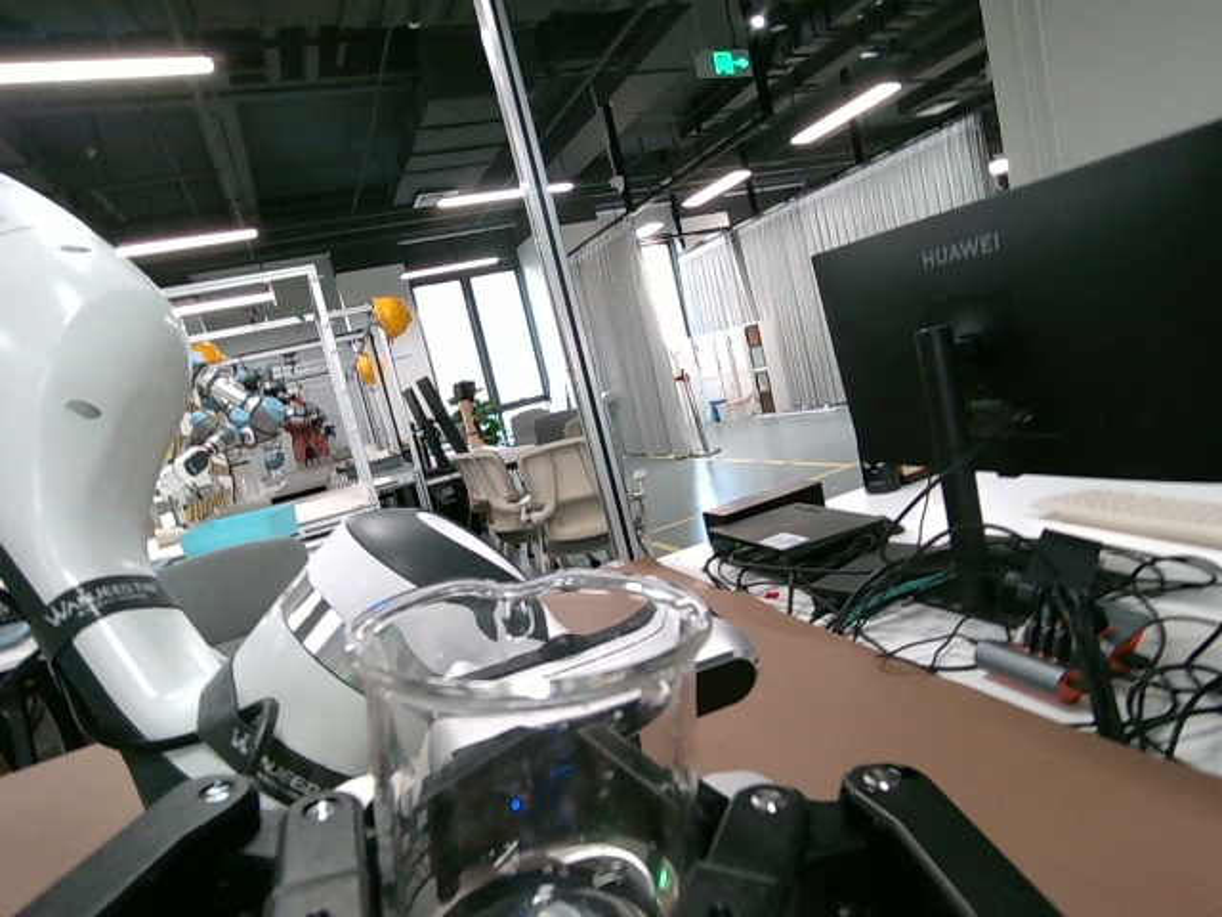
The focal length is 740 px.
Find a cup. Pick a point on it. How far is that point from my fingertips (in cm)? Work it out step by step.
Where the fingertips would meet: pixel (567, 730), depth ≈ 16.4 cm
Cup: pixel (531, 705), depth ≈ 9.6 cm
Ahead = object depth - fingertip depth = 9.6 - 16.4 = -6.8 cm
Right of the fingertips ≈ 0.0 cm
Down from the fingertips ≈ -2.8 cm
Distance = √(ahead² + right² + down²) = √((-6.8)² + 0.0² + (-2.8)²) = 7.4 cm
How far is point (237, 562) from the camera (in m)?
2.085
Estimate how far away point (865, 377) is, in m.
1.035
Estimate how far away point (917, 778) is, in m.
0.109
